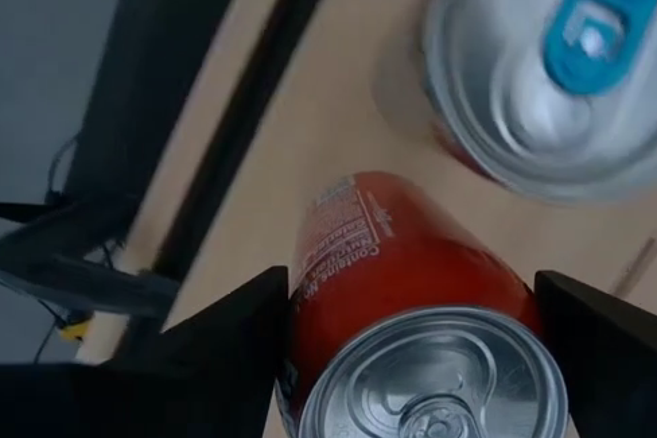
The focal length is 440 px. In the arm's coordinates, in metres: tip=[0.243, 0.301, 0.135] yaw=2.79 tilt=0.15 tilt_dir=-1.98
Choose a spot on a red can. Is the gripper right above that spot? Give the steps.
Red can: pixel (401, 287)
Spot straight below the gripper: (424, 293)
Error right in the image ≈ -0.006 m
Error up in the image ≈ 0.012 m
Image right, in the arm's axes = (cos(yaw), sin(yaw)) = (cos(2.79), sin(2.79)) = (-0.939, 0.344)
Image up, in the arm's axes = (-sin(yaw), cos(yaw)) = (-0.344, -0.939)
Move = error right × image right + error up × image up = -0.006 × (-0.939, 0.344) + 0.012 × (-0.344, -0.939) = (0.002, -0.013) m
New position = tip + move = (0.243, 0.301) + (0.002, -0.013) = (0.245, 0.288) m
Distance to move = √(0.002² + (-0.013)²) = 0.013 m
Lined up (within 0.02 m)? 0.013 < 0.02, so yes
